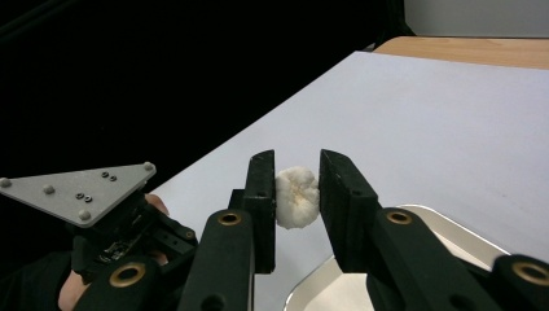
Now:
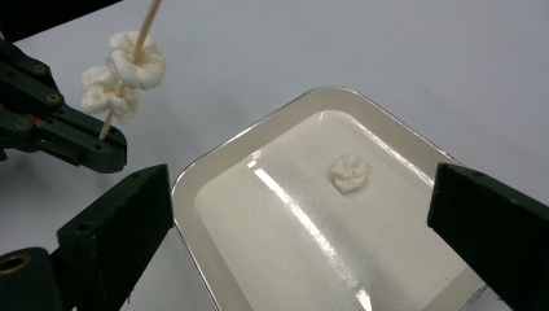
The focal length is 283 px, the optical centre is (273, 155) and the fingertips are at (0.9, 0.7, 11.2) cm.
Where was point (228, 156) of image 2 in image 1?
[321, 280]
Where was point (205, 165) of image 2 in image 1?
[304, 289]
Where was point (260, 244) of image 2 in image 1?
out of view
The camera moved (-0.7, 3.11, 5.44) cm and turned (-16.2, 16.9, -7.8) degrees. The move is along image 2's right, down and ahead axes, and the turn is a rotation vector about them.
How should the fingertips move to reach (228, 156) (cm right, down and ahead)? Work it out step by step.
In image 1: (321, 280)
Lens distortion: small
Without the rotation = (321, 280) rotated by (16.2, -16.9, 7.8) degrees = (225, 192)
Parallax in y = 192 - 156 = 36 px
Pixels from centre = 192 - 155 = 37 px
Depth = (focal length * move down - pixels from centre * move ahead) / parallax = (283 * 3.11 - 37 * 5.44) / 36 = (880.13 - 201.28) / 36 = 678.85 / 36 = 18.9 cm
Right of the camera = (x - centre x) * depth / focal length = (228 - 273) * 18.9 / 283 = -3.0 cm
Down from the camera = (y - centre y) * depth / focal length = (156 - 155) * 18.9 / 283 = 0.1 cm
Offset = (right, down, depth) - fingertips = (-3.0, 0.1, 18.9) - (0.9, 0.7, 11.2) = (-3.9, -0.6, 7.7) cm
Between the fingers? no
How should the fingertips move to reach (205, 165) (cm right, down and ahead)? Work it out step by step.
In image 1: (304, 289)
Lens distortion: small
Without the rotation = (304, 289) rotated by (16.2, -16.9, 7.8) degrees = (208, 199)
Parallax in y = 199 - 165 = 34 px
Pixels from centre = 199 - 155 = 44 px
Depth = (focal length * move down - pixels from centre * move ahead) / parallax = (283 * 3.11 - 44 * 5.44) / 34 = (880.13 - 239.36) / 34 = 640.77 / 34 = 18.8 cm
Right of the camera = (x - centre x) * depth / focal length = (205 - 273) * 18.8 / 283 = -4.5 cm
Down from the camera = (y - centre y) * depth / focal length = (165 - 155) * 18.8 / 283 = 0.7 cm
Offset = (right, down, depth) - fingertips = (-4.5, 0.7, 18.8) - (0.9, 0.7, 11.2) = (-5.4, 0.0, 7.6) cm
Between the fingers? no
